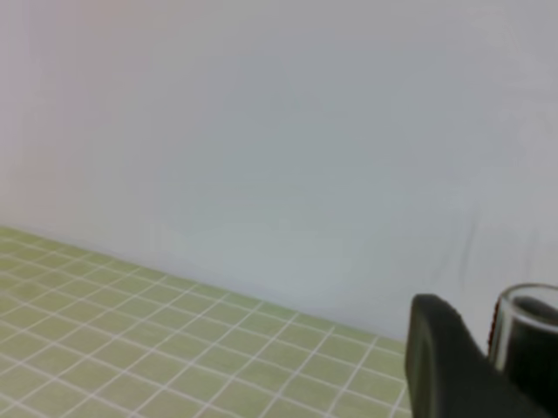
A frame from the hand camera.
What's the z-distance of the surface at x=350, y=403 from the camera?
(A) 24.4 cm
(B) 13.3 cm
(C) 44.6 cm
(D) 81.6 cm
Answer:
(C)
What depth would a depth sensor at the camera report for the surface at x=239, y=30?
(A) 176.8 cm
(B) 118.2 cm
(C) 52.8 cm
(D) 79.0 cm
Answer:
(C)
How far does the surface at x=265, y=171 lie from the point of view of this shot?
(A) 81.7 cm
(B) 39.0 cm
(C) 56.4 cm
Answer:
(C)
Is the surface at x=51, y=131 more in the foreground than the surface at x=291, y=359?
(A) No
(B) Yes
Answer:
(A)
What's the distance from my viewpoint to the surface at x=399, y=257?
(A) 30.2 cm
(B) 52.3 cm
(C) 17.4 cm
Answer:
(B)
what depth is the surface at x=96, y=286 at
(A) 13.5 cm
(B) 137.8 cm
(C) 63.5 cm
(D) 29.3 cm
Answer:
(C)
